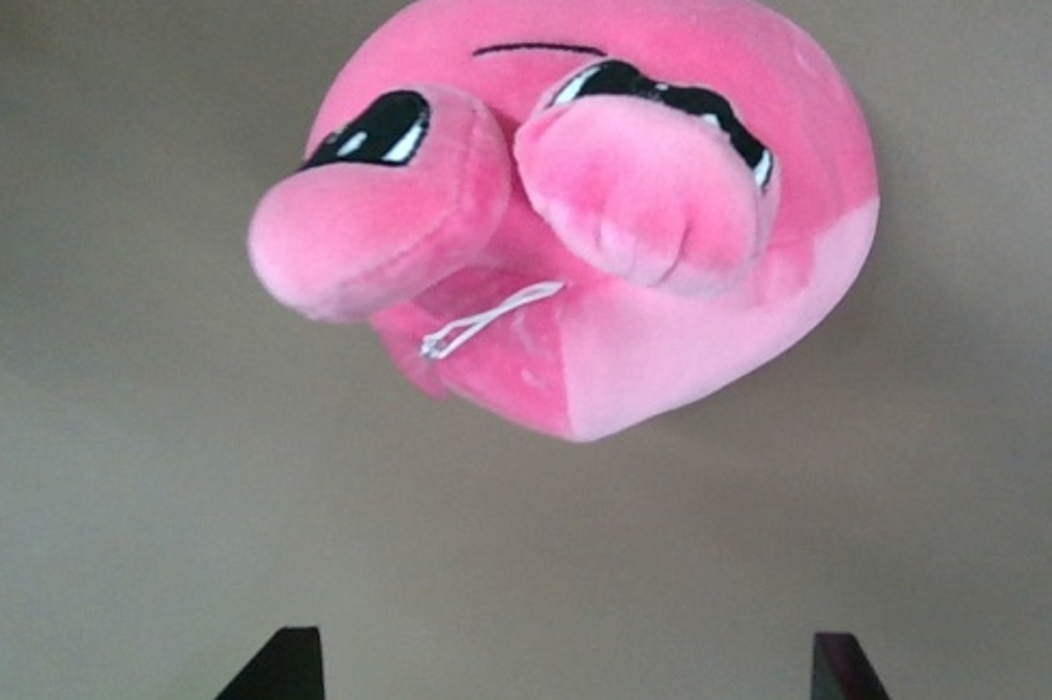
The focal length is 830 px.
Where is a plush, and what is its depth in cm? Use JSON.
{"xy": [587, 177], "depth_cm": 16.2}
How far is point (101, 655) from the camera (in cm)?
50.0
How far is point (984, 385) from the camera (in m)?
0.358
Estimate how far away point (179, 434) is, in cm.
42.7
